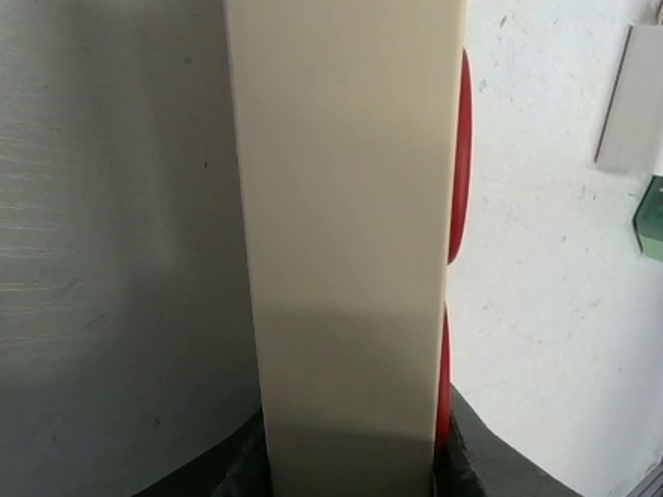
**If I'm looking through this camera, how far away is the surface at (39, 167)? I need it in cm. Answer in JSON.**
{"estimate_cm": 9.5}

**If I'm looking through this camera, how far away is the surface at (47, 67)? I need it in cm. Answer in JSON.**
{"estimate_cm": 9.2}

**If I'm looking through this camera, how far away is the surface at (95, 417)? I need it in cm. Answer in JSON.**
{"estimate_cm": 11.2}

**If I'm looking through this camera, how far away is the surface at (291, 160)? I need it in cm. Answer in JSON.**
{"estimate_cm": 7.7}

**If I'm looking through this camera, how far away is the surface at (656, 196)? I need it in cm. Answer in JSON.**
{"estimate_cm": 29.2}

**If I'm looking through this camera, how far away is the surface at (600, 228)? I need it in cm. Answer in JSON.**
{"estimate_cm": 26.4}

